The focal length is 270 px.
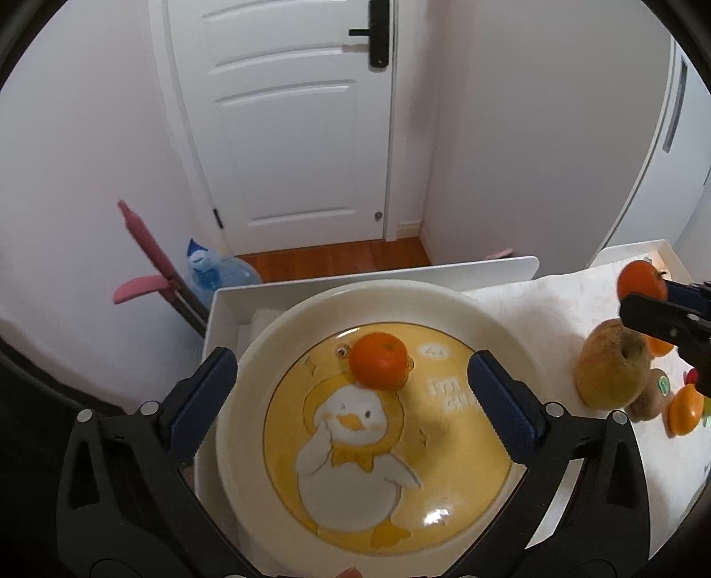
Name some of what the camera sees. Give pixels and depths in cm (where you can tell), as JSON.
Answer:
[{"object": "kiwi", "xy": [649, 400]}, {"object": "cream plate", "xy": [311, 320], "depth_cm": 17.3}, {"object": "white tray", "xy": [222, 307], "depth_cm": 17.5}]

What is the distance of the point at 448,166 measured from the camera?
0.911 m

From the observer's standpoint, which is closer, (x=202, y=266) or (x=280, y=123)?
(x=202, y=266)

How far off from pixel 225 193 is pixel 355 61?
713 mm

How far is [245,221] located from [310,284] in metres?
1.084

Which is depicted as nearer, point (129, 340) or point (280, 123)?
point (129, 340)

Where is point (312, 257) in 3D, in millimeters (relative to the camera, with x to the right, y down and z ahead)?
(-196, -69, 1277)

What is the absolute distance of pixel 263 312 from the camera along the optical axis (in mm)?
193

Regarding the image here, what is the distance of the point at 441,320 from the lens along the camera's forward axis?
186mm

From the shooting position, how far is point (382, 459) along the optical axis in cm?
13.2

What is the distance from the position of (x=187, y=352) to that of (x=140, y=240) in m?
0.733

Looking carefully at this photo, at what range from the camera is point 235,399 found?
0.420 feet

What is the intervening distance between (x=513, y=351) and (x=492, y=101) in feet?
2.297

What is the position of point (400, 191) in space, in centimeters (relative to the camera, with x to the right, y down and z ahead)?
(20.1, -35.0, 114.6)

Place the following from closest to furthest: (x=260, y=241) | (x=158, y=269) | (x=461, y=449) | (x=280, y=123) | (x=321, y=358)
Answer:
(x=461, y=449), (x=321, y=358), (x=158, y=269), (x=280, y=123), (x=260, y=241)

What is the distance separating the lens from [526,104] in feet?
1.440

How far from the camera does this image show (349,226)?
126.5cm

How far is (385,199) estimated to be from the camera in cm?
117.3
